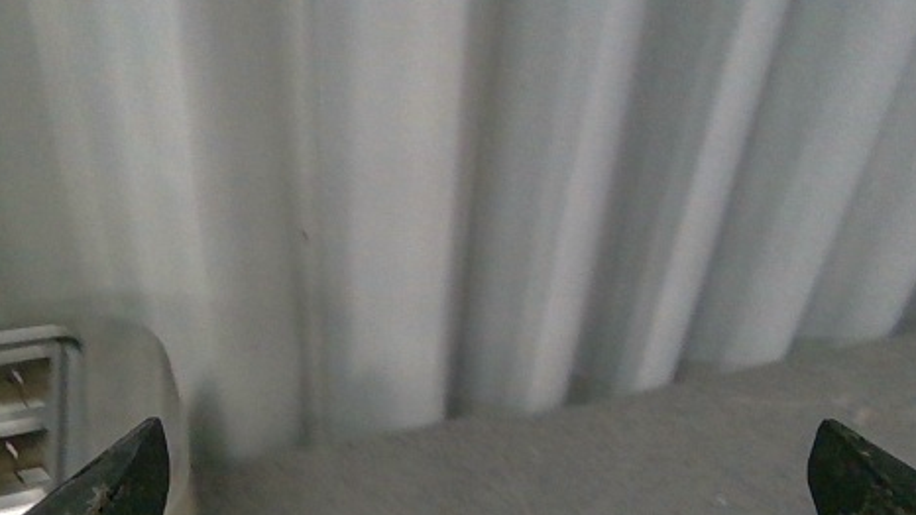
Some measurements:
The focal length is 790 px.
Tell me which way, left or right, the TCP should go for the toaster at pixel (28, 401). left
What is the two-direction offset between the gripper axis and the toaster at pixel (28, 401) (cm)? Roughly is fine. 19 left, 18 down
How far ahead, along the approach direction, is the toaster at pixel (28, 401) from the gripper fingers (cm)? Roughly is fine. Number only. 22
